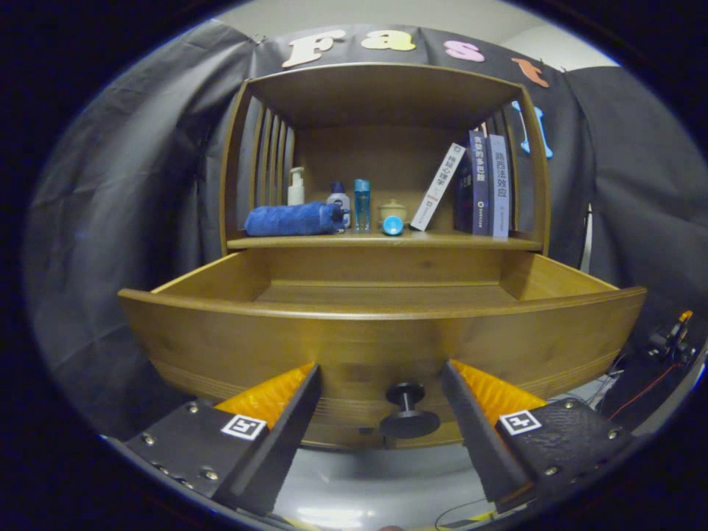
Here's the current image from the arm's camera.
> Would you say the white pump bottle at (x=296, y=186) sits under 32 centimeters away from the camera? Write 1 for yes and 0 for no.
0
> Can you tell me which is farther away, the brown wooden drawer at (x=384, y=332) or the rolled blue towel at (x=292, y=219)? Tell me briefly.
the rolled blue towel
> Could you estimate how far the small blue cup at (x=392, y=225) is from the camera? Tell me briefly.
Maybe 36.3 centimeters.
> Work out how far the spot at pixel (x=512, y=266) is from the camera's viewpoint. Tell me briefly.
It's about 38.5 centimeters away.
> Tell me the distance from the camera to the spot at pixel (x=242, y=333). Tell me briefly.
Looks like 14.3 centimeters.
